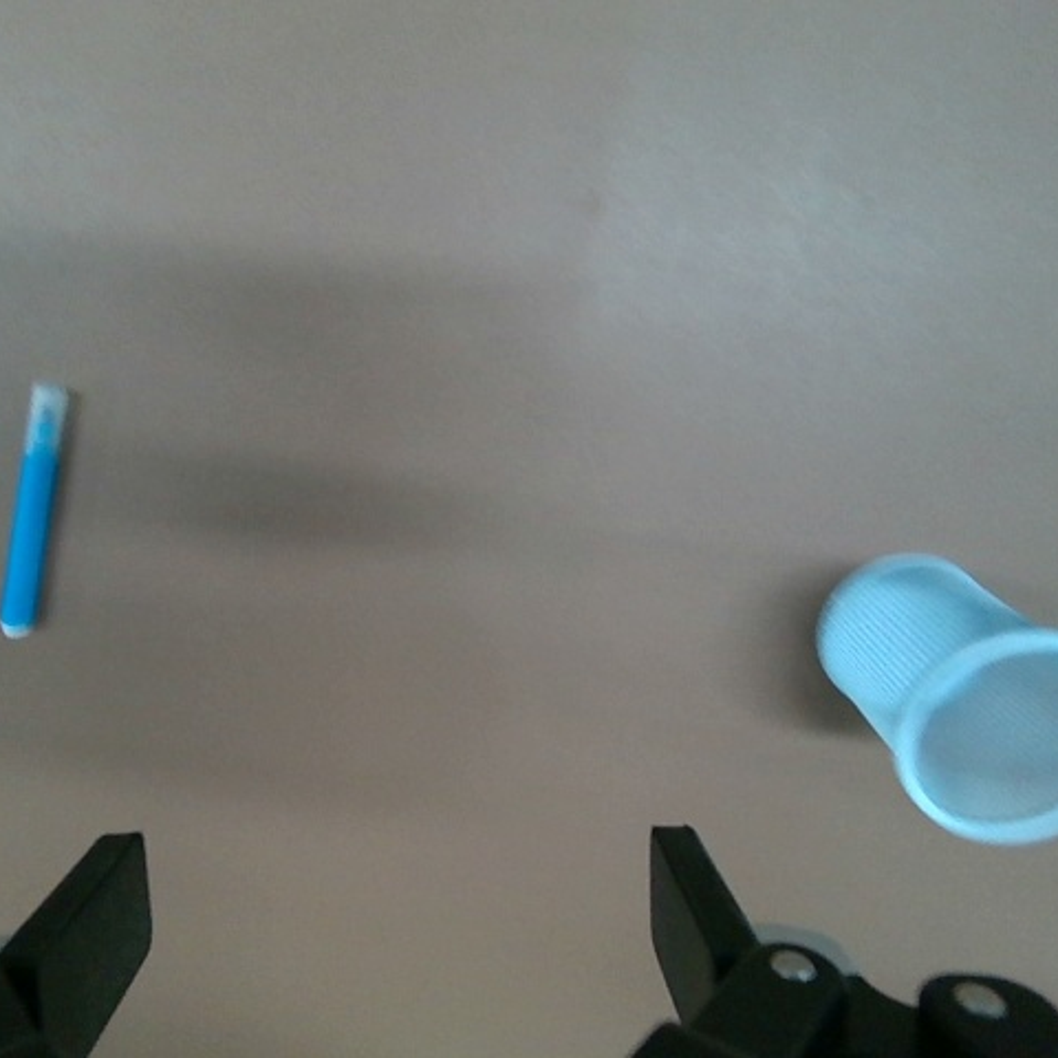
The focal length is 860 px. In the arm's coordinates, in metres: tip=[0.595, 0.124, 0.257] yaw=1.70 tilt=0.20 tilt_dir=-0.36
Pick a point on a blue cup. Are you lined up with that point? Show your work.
Blue cup: at (1012, 726)
Spot straight below the gripper: (479, 501)
Gap right in the image ≈ 0.238 m
Gap up in the image ≈ -0.088 m
Image right, in the arm's axes = (cos(yaw), sin(yaw)) = (cos(1.70), sin(1.70)) = (-0.129, 0.992)
Image up, in the arm's axes = (-sin(yaw), cos(yaw)) = (-0.992, -0.129)
Move = gap right × image right + gap up × image up = 0.238 × (-0.129, 0.992) + (-0.088) × (-0.992, -0.129) = (0.057, 0.247) m
New position = tip + move = (0.595, 0.124) + (0.057, 0.247) = (0.652, 0.371) m
Length of the move = √(0.057² + 0.247²) = 0.253 m
Lined up (within 0.02 m)? 0.253 ≥ 0.02, so no
